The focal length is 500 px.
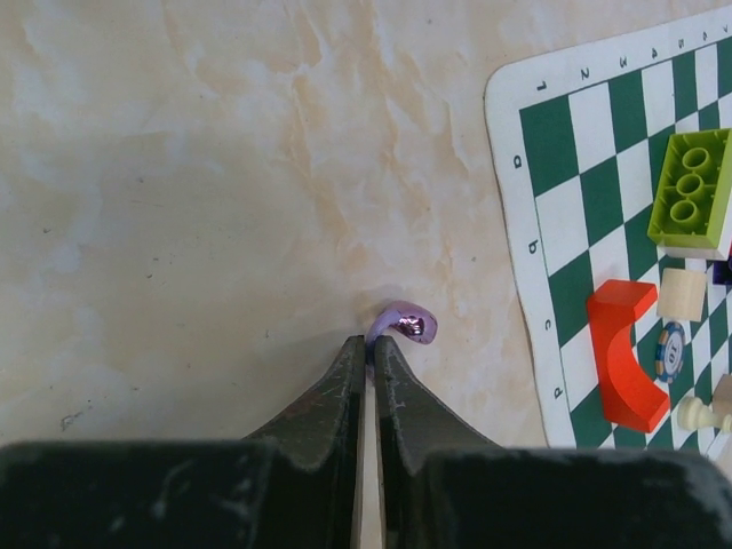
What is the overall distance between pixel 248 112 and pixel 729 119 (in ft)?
1.193

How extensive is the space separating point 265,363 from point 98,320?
4.5 cm

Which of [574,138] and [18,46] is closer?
[18,46]

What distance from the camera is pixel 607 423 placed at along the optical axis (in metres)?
0.269

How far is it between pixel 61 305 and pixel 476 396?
0.149 m

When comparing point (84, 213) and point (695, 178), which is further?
point (695, 178)

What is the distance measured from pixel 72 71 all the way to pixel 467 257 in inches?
5.30

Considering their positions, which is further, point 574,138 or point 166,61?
point 574,138

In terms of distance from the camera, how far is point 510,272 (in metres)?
0.205

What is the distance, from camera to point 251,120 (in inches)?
5.21

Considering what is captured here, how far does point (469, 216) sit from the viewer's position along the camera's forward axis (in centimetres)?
18.7

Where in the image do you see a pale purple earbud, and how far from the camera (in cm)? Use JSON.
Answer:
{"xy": [404, 324], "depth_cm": 16.4}

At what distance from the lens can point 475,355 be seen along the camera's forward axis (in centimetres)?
19.6

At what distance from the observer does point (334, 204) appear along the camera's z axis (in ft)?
0.493

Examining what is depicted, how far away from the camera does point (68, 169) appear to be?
0.109m

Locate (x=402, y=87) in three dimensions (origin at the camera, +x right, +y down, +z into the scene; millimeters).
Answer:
(12, -61, 162)

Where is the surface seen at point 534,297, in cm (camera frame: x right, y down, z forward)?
(7.4, 1.0, 21.5)

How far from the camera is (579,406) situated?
24.7cm
